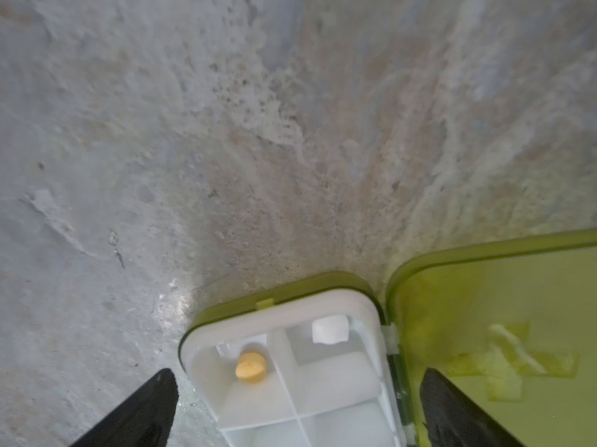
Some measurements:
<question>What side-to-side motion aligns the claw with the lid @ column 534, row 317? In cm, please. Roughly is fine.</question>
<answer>9 to the right</answer>
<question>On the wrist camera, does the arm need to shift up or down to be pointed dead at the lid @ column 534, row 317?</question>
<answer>up</answer>
